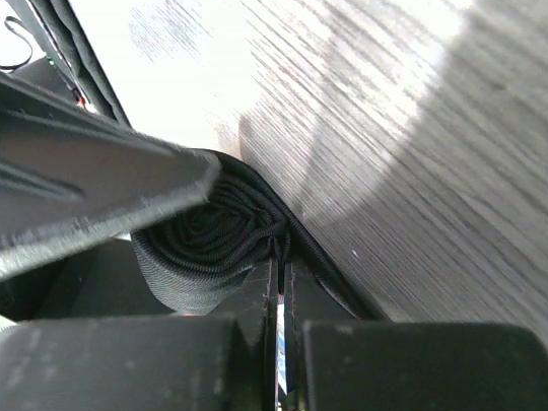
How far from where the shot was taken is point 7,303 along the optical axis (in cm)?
15.8

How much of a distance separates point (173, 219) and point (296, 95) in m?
0.07

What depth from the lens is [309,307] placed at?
0.292 ft

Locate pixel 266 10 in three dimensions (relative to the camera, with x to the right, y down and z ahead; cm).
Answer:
(-0.1, -3.7, 7.6)

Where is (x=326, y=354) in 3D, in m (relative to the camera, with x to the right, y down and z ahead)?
(0.004, 0.013, 0.034)

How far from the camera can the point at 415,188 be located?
0.07 metres

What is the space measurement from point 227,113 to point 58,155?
50 millimetres

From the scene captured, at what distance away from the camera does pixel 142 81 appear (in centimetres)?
20.9

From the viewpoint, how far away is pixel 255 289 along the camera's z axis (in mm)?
102

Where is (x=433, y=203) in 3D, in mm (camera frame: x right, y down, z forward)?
(28, 0, 67)

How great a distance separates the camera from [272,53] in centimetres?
8.4

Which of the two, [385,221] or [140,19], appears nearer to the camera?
[385,221]

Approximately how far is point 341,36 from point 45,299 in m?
0.17

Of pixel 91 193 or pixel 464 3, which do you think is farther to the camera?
pixel 91 193

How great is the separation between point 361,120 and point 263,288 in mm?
52

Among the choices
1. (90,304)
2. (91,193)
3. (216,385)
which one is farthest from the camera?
(90,304)

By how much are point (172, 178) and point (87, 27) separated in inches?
7.54

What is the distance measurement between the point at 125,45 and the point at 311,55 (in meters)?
0.15

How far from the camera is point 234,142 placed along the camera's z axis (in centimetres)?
14.0

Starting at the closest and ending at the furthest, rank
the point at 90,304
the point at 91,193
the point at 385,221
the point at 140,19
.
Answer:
the point at 385,221 → the point at 91,193 → the point at 140,19 → the point at 90,304

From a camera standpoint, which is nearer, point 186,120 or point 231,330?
point 231,330

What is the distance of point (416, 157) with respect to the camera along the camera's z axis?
64 mm

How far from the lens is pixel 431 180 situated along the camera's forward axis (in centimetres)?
6.4
